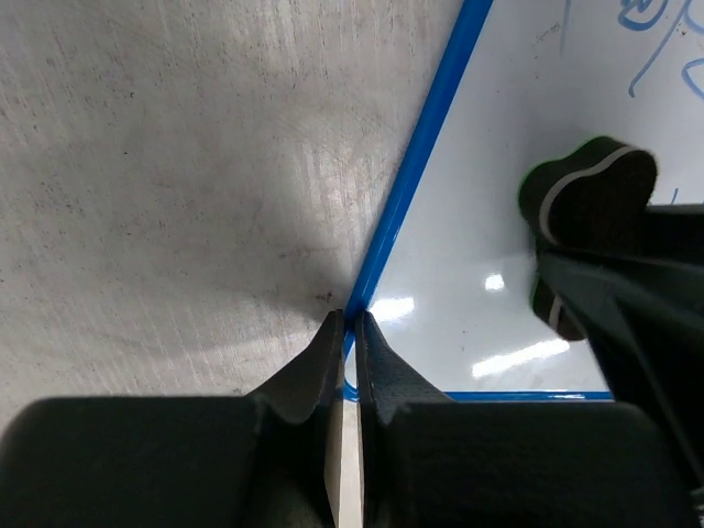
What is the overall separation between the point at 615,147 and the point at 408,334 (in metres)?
0.09

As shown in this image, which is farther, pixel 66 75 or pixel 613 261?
pixel 613 261

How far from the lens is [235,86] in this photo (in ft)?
0.34

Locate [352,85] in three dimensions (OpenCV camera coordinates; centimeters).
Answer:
(0.4, -4.8, 11.0)

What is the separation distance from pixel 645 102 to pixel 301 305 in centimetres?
13.1

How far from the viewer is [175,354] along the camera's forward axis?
14.1cm

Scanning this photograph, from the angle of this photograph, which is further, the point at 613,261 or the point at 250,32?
the point at 613,261

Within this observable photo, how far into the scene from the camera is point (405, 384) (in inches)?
3.32

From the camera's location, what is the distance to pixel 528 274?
166mm

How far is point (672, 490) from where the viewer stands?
2.9 cm

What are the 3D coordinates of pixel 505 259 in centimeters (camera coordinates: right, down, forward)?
(6.2, -0.5, 15.9)

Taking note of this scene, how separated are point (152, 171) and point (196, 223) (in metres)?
0.02

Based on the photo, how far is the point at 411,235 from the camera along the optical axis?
0.463 feet

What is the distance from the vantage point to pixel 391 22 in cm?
10.5

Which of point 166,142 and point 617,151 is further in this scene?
point 617,151

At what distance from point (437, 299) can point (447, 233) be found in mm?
28

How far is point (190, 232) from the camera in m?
0.12
